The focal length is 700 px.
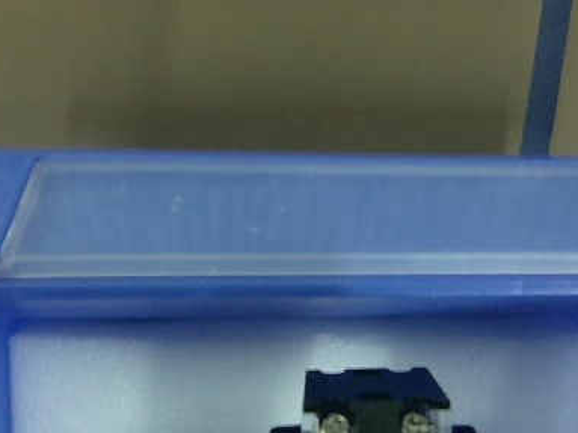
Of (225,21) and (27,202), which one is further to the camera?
(225,21)

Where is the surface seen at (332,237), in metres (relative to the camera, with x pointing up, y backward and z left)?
(-0.005, -0.161, -0.010)

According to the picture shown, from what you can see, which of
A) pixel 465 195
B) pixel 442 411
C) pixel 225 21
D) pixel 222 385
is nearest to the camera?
pixel 442 411

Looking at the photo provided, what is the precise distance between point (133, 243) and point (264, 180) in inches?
1.36

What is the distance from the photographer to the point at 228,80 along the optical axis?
8.68 inches

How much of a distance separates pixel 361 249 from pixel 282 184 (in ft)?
0.084

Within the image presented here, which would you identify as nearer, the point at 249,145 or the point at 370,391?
the point at 370,391

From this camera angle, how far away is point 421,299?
0.169m

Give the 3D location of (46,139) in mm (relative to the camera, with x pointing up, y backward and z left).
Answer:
(24, -219, 75)

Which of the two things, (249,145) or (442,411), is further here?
(249,145)

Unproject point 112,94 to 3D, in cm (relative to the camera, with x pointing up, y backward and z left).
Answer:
(3.8, -21.9, 5.4)

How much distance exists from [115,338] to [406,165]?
0.092 m

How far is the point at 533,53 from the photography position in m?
0.225

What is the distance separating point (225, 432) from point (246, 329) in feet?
0.097

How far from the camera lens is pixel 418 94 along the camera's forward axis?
225mm

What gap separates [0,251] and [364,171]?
0.279ft

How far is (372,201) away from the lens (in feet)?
0.551

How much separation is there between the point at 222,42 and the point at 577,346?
0.461 feet

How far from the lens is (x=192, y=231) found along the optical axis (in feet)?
0.524

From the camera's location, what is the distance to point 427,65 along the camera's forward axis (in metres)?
0.223

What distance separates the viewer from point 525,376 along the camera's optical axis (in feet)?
0.665

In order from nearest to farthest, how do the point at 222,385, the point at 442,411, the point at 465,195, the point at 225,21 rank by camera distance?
1. the point at 442,411
2. the point at 465,195
3. the point at 222,385
4. the point at 225,21

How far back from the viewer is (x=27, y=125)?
0.716ft
